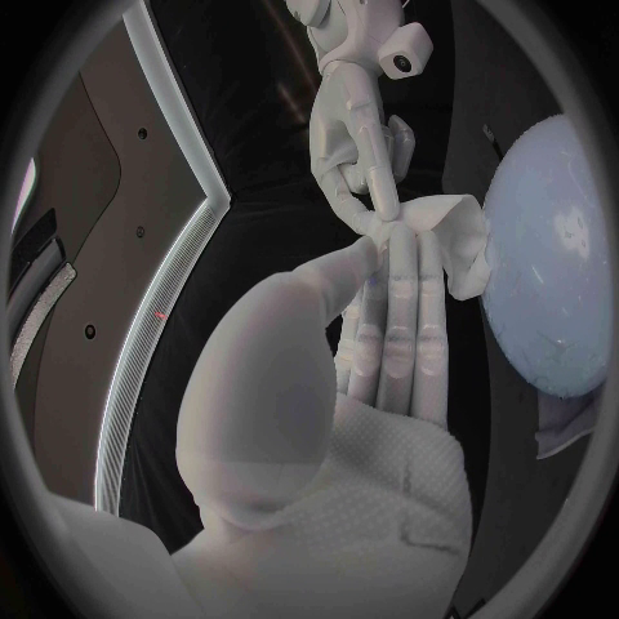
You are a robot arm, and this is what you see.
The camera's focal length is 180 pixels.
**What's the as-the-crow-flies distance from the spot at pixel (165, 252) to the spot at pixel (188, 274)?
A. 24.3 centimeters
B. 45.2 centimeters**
A.

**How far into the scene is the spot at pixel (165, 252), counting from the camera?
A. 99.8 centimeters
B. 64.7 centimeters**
A.

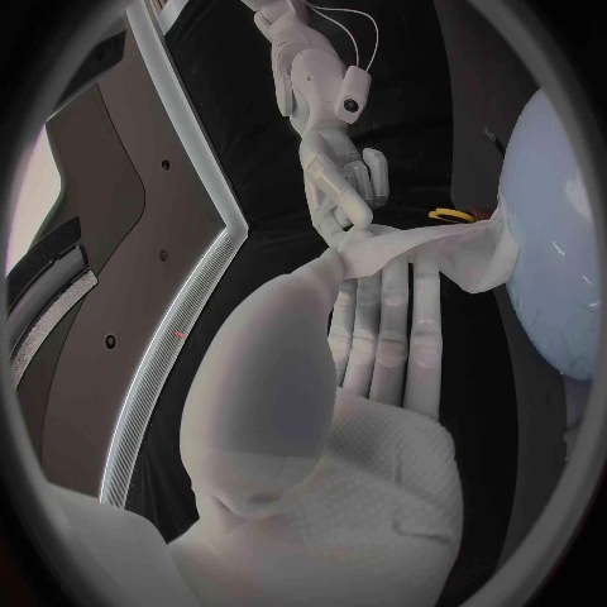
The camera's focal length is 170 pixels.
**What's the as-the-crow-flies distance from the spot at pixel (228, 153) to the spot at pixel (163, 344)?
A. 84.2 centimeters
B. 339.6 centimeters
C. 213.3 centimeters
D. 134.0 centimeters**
D.

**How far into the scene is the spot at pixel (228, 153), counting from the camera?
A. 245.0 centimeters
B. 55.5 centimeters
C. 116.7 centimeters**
C.

